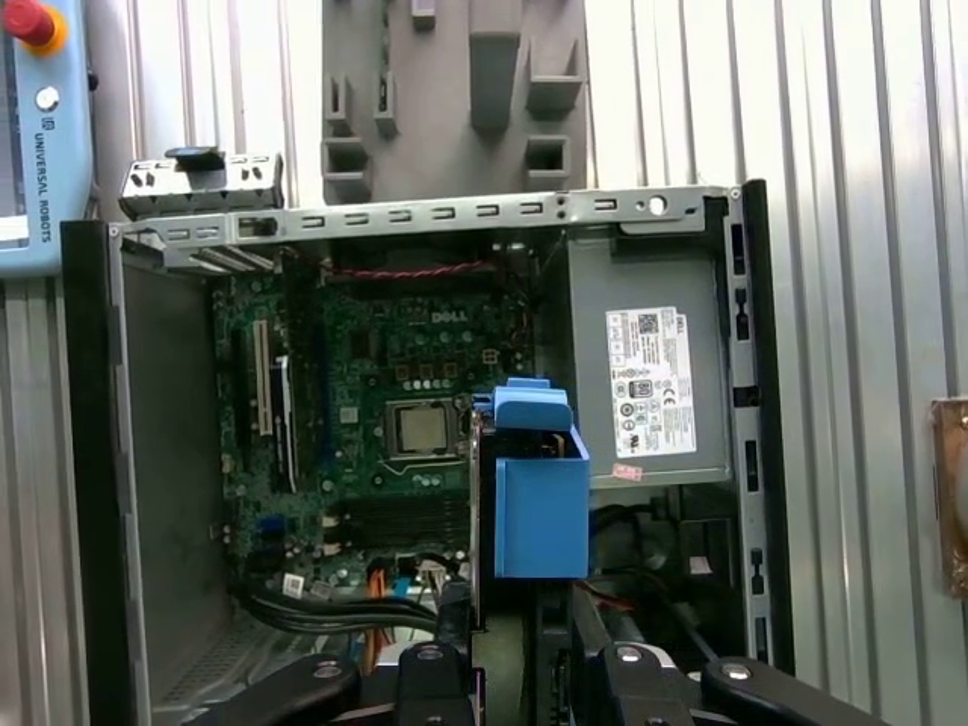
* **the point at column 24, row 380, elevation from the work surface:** 0 inches
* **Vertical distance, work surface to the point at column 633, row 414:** 6 inches
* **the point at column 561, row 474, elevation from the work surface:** 14 inches
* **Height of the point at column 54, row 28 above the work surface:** 2 inches
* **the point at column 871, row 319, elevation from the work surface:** 0 inches
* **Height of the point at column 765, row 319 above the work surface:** 7 inches
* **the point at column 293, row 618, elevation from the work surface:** 3 inches
